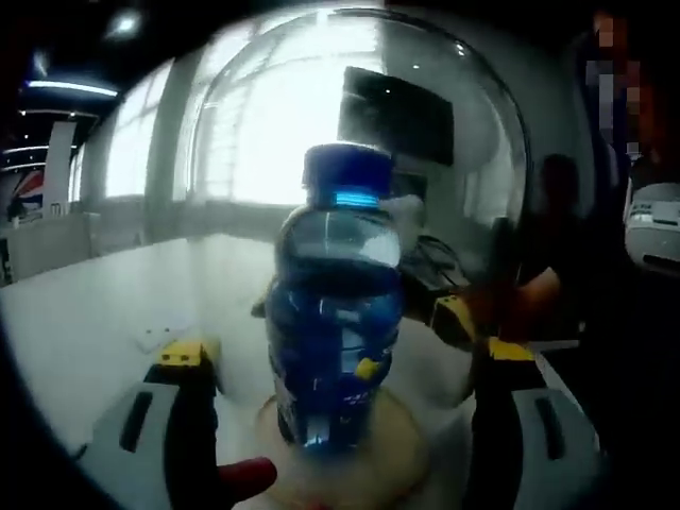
| pixel <169, 286> distance from lens | 15.7 in |
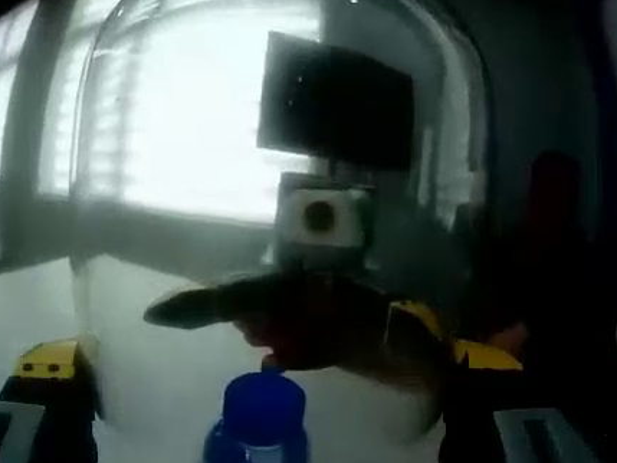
| pixel <64, 318> distance from lens | 19.2 in |
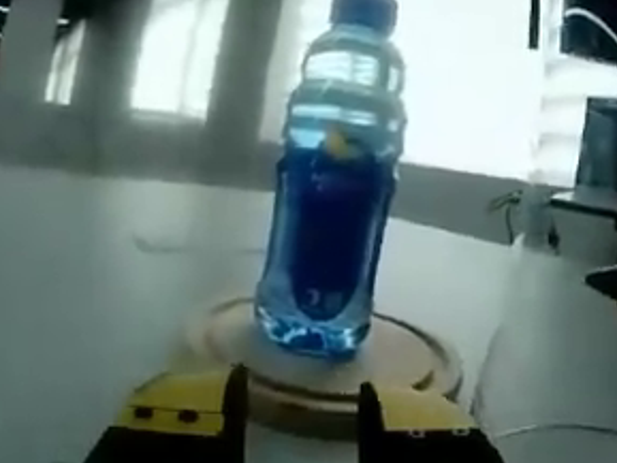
| pixel <186, 84> distance from lens | 120.9 in |
